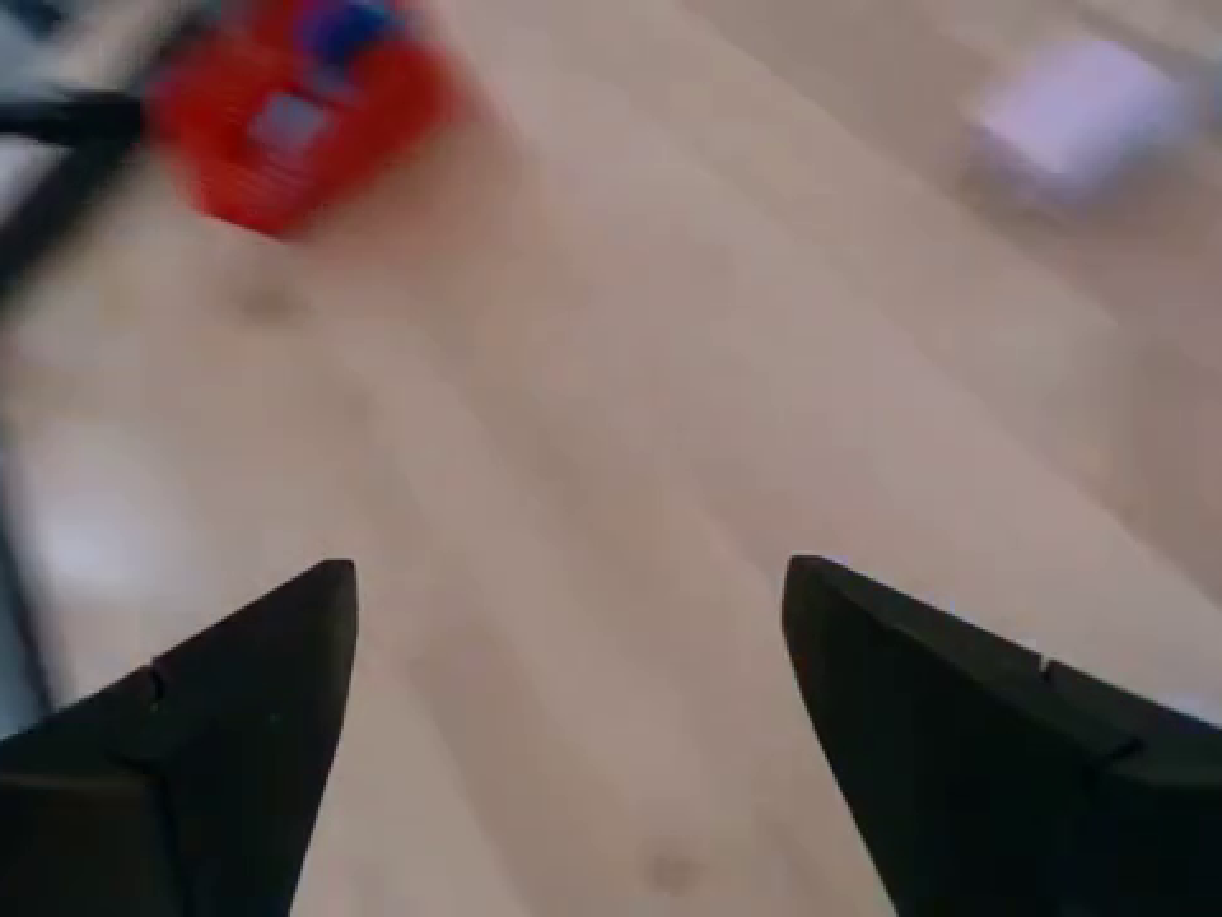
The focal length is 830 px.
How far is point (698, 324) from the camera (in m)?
0.331
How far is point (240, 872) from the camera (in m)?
0.072
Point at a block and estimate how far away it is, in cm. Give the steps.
Location: (1085, 113)
Opposite edges: (1035, 58), (1114, 180)
Size in pixels = sqrt((1114 - 1035)^2 + (180 - 58)^2) = 145 px
True size ≈ 4.9 cm
Depth = focal length * true size / size in pixels = 830 * 4.9 / 145 = 28.0 cm
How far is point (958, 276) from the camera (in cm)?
29.0
